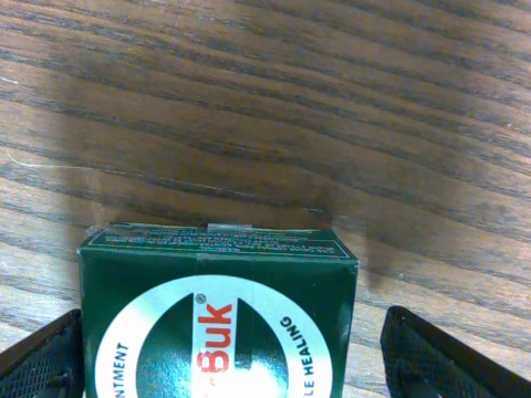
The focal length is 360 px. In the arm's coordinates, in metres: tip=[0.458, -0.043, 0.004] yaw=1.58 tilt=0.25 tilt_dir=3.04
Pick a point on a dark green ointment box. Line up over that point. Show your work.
Dark green ointment box: pixel (218, 302)
Spot straight below the gripper: (226, 326)
Gap right in the image ≈ -0.002 m
Gap up in the image ≈ 0.014 m
Image right, in the arm's axes = (cos(yaw), sin(yaw)) = (cos(1.58), sin(1.58)) = (-0.009, 1.000)
Image up, in the arm's axes = (-sin(yaw), cos(yaw)) = (-1.000, -0.009)
Move = gap right * image right + gap up * image up = -0.002 * (-0.009, 1.000) + 0.014 * (-1.000, -0.009) = (-0.014, -0.002) m
New position = tip + move = (0.458, -0.043) + (-0.014, -0.002) = (0.444, -0.045) m
Length of the move = sqrt((-0.014)^2 + (-0.002)^2) = 0.014 m
Lined up before the move (within 0.02 m)? 0.014 < 0.02, so yes
